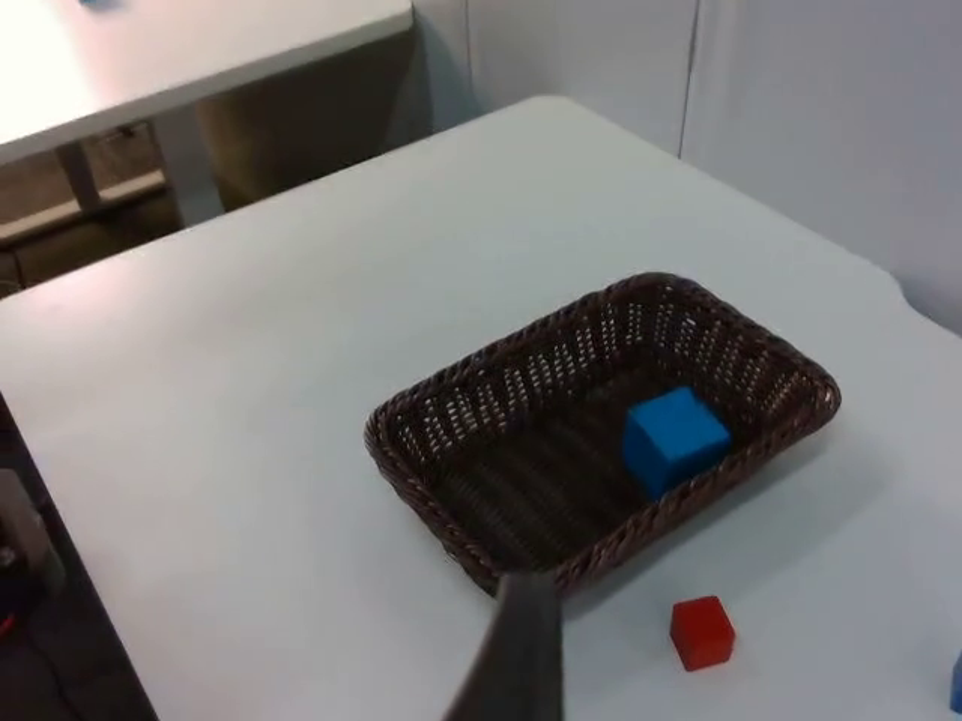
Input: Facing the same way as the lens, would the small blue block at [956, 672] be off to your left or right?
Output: right
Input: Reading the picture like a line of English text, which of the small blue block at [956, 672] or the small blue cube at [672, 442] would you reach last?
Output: the small blue block
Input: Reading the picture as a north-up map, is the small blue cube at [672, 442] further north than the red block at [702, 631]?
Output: yes
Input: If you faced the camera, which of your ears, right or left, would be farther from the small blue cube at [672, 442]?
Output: right
